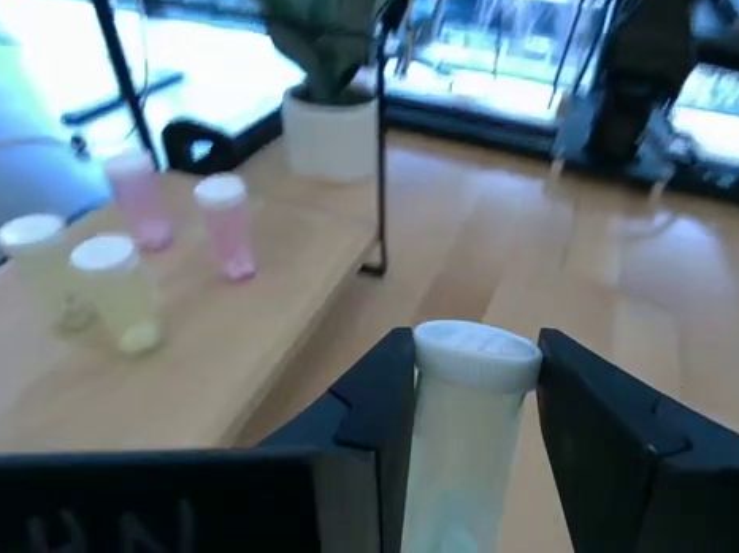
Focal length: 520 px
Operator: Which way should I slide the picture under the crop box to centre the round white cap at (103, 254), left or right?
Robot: right
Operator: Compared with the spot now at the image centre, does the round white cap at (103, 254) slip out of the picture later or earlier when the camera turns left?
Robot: later
